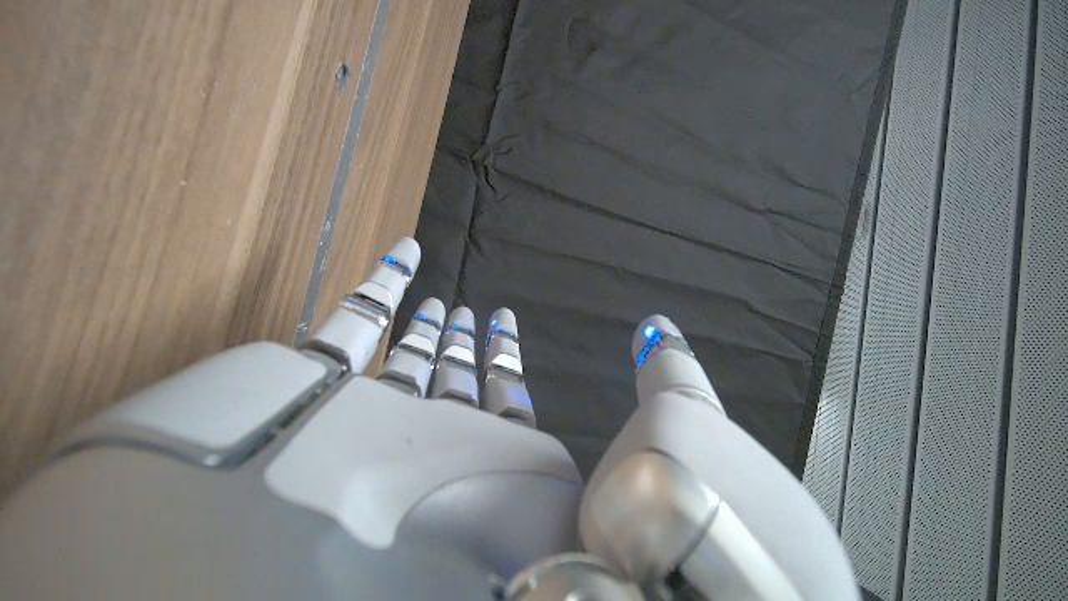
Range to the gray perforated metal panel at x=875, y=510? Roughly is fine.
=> roughly 48 inches
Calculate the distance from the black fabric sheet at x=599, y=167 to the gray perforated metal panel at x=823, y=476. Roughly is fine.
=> roughly 59 inches
